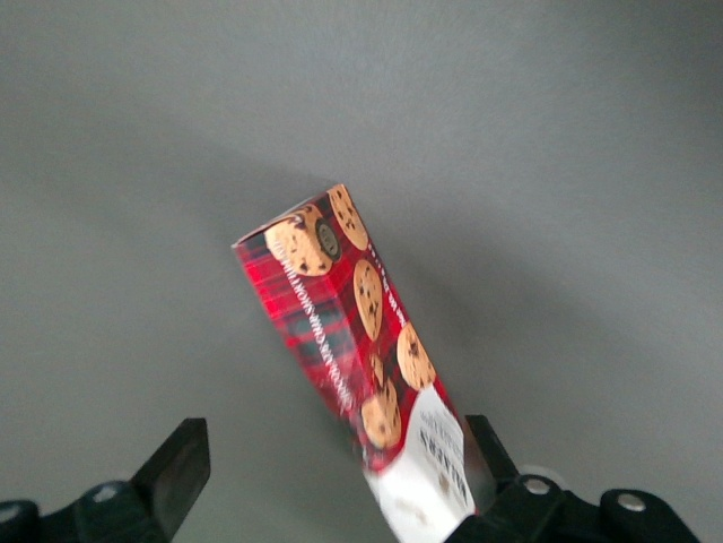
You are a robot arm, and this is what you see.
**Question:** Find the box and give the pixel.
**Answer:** 351,339

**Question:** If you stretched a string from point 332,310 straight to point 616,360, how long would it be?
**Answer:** 22.1 centimeters.

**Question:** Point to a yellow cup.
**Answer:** Not in this picture.

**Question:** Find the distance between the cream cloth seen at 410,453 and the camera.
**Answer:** Not in the image.

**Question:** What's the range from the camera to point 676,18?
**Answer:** 25.2 centimeters.

